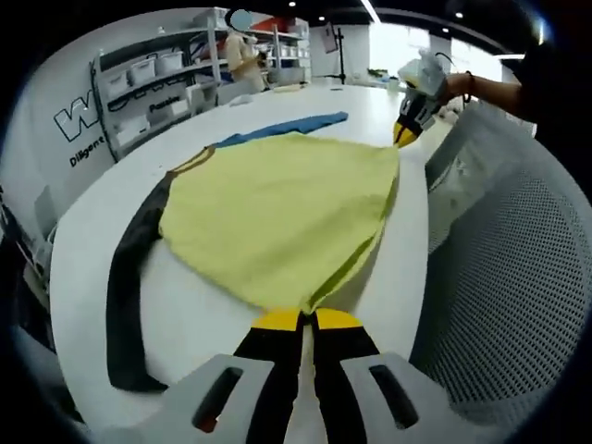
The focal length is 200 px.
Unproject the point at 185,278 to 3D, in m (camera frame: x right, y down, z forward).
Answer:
(-0.125, 0.061, 0.180)

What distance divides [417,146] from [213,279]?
0.48 m

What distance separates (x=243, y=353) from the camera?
0.207ft

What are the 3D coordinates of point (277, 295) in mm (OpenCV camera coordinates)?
(-19, 61, 155)

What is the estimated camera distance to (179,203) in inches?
10.71

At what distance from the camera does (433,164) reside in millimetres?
307

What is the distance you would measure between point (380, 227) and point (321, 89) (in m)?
1.41

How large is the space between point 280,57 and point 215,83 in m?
1.81

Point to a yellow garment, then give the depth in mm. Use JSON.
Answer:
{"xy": [278, 213], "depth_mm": 234}

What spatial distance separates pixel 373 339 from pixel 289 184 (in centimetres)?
22.3

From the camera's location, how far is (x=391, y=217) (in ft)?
0.73

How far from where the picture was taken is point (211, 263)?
0.617 feet

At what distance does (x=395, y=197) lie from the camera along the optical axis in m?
0.25

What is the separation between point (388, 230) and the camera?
0.21m

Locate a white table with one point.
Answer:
(92, 268)

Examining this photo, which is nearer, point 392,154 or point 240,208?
point 240,208

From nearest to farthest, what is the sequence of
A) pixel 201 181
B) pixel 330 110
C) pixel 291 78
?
pixel 201 181 → pixel 330 110 → pixel 291 78

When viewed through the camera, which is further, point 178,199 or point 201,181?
point 201,181

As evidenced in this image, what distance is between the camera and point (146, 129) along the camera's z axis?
1.49m

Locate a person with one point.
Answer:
(242, 55)
